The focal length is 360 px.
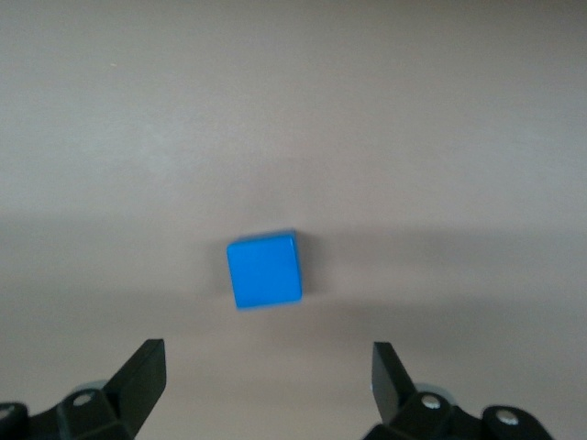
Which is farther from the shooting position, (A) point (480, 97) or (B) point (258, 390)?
(B) point (258, 390)

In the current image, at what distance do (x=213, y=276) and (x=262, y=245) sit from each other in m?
0.077

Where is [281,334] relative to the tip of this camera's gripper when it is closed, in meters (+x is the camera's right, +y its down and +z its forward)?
(-0.002, 0.039, 0.145)

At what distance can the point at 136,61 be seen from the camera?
0.949 feet

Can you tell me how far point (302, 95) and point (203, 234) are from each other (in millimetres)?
142

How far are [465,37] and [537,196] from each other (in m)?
0.142

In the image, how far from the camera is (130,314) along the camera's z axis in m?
0.312

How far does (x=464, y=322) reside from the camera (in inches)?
11.92

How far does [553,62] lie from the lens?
27.9 centimetres

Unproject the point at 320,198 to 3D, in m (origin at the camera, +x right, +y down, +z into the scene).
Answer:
(0.021, -0.019, 0.296)

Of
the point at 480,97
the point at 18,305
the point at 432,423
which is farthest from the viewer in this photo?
the point at 18,305

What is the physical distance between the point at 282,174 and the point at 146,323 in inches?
6.98

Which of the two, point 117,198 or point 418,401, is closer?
point 418,401

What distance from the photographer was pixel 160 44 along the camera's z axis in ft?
0.942

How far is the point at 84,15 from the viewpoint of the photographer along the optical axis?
287 millimetres

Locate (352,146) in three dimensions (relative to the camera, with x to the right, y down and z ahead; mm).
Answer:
(46, -62, 291)

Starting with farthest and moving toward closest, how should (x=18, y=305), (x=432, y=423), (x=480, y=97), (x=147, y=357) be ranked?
(x=18, y=305) → (x=480, y=97) → (x=147, y=357) → (x=432, y=423)

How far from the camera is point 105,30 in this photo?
0.287 m

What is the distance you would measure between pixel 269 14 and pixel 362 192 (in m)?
0.162

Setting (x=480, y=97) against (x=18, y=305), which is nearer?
(x=480, y=97)

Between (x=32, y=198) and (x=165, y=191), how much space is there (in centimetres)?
11.8

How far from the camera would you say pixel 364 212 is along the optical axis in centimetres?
29.6

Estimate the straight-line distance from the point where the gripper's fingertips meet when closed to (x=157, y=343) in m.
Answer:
0.051

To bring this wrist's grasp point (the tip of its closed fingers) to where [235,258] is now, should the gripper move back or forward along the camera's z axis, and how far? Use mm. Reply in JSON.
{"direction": "forward", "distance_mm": 91}

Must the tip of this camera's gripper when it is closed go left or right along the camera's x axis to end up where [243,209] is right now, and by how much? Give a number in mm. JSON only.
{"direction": "left", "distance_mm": 33}

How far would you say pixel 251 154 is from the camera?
0.294 meters

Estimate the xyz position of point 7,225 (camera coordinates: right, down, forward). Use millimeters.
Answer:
(-252, 4, 307)
